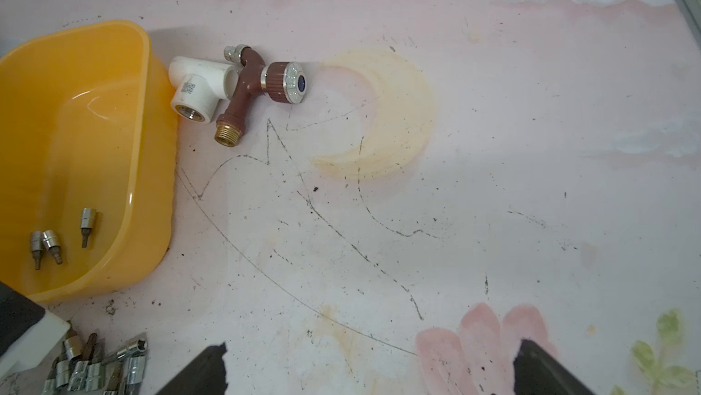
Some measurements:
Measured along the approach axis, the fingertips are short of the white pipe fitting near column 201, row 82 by 9.9 inches.
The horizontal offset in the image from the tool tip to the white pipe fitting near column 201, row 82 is 6.6 inches to the left.
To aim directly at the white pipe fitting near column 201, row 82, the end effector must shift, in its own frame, up.
